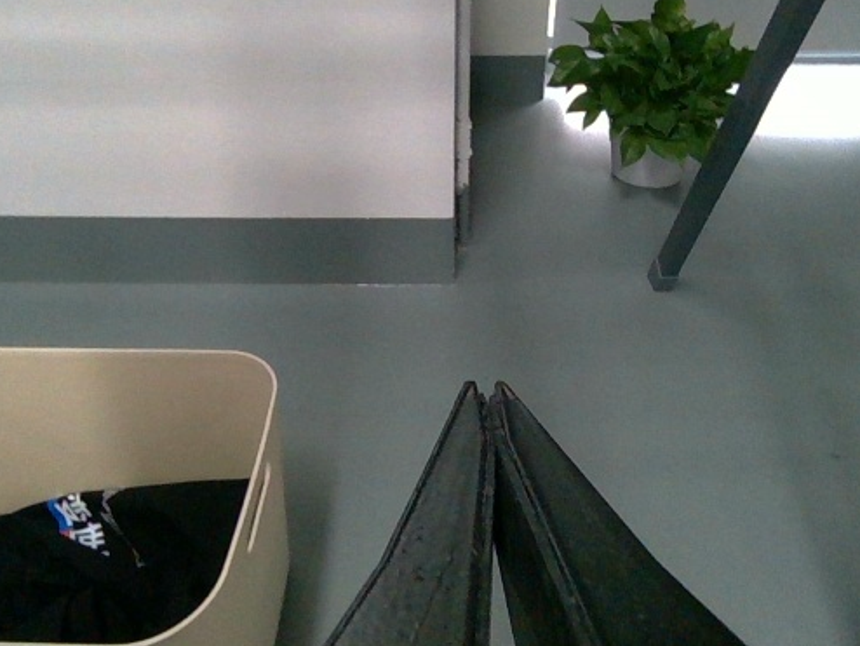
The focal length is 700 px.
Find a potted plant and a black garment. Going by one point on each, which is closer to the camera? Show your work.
Potted plant: at (660, 74), depth ≈ 127.5 cm
Black garment: at (100, 566), depth ≈ 60.6 cm
Comparison: 60.6 < 127.5
Closer: black garment
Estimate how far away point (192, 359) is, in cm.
58.4
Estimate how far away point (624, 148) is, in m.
1.30
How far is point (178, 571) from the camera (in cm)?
59.1
